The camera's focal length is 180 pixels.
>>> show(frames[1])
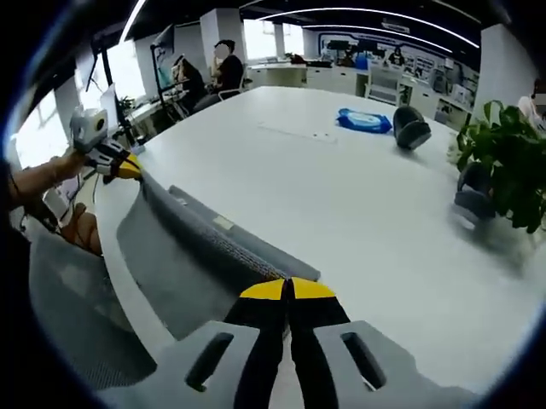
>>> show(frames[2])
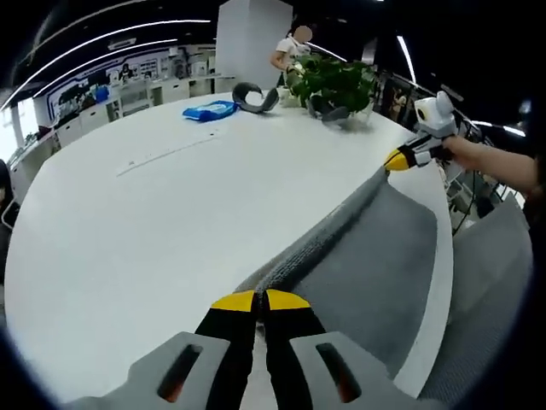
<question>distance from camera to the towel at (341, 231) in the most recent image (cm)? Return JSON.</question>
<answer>{"answer_cm": 20.2}</answer>
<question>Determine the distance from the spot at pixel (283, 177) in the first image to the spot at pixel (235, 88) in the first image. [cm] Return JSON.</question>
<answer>{"answer_cm": 212.5}</answer>
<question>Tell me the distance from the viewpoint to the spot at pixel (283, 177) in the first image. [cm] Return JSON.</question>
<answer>{"answer_cm": 35.6}</answer>
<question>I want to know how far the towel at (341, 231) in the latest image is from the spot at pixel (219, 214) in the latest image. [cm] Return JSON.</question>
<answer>{"answer_cm": 14.9}</answer>
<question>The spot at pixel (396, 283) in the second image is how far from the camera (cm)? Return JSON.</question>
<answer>{"answer_cm": 15.6}</answer>
